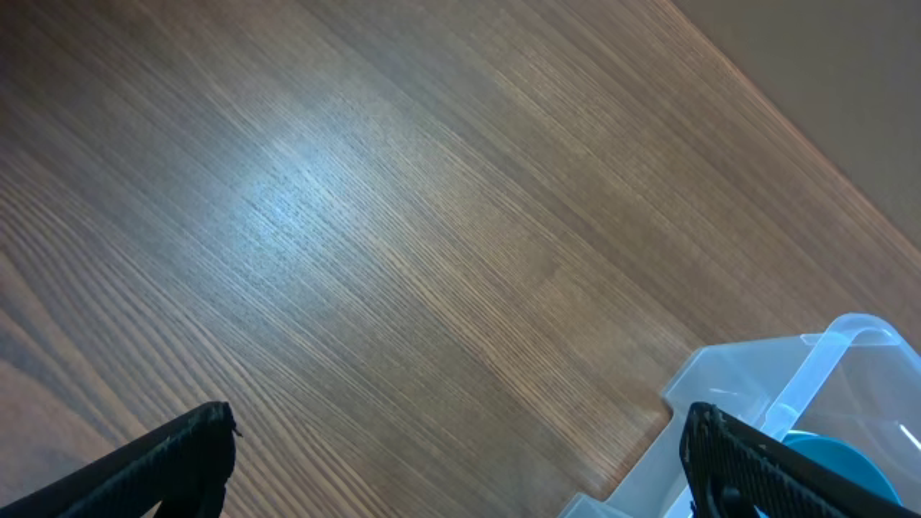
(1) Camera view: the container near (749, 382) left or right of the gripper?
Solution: right
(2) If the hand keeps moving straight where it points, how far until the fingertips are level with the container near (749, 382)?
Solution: approximately 21.2 centimetres
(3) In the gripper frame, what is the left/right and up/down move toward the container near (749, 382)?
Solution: right: 22.4 centimetres, then down: 17.2 centimetres
